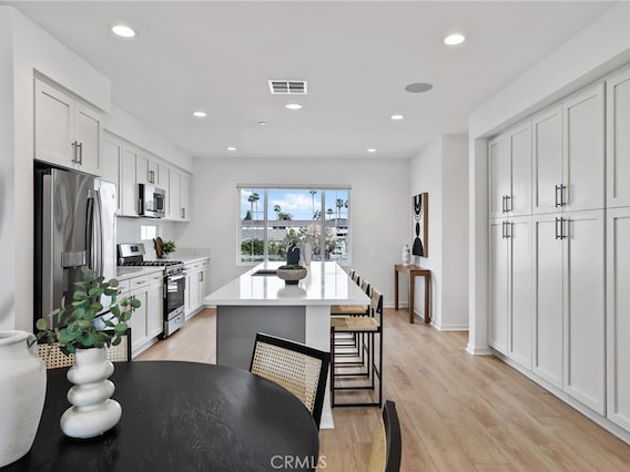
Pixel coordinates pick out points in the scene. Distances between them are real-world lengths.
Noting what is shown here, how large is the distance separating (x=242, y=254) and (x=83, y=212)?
418 cm

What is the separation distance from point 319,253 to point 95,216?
4398 mm

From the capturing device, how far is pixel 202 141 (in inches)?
228

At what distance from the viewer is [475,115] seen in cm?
426

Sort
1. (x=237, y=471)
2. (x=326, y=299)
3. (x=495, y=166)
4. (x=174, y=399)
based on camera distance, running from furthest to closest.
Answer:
(x=495, y=166) > (x=326, y=299) > (x=174, y=399) > (x=237, y=471)

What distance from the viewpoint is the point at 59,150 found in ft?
9.22

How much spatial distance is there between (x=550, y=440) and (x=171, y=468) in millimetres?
2438

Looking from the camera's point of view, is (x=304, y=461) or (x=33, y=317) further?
(x=33, y=317)

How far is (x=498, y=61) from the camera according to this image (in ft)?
9.98

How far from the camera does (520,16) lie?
2.41 meters

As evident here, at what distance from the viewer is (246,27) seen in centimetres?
260

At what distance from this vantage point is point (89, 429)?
1.03 meters

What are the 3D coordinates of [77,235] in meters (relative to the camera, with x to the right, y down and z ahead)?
(-1.62, 0.00, 2.88)

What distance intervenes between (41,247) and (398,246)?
5465 mm

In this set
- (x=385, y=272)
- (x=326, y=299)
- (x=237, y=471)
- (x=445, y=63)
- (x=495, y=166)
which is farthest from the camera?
(x=385, y=272)

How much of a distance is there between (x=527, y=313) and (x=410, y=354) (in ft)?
4.26

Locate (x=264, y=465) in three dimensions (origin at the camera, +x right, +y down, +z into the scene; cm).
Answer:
(-11, 51, 92)

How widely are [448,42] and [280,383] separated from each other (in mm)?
2422

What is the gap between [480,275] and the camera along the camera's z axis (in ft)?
13.9

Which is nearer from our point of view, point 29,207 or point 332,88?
point 29,207

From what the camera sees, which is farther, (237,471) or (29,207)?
(29,207)

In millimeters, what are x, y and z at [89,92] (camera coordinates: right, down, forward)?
(-1692, -1078, 3162)

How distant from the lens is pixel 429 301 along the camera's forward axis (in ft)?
19.4
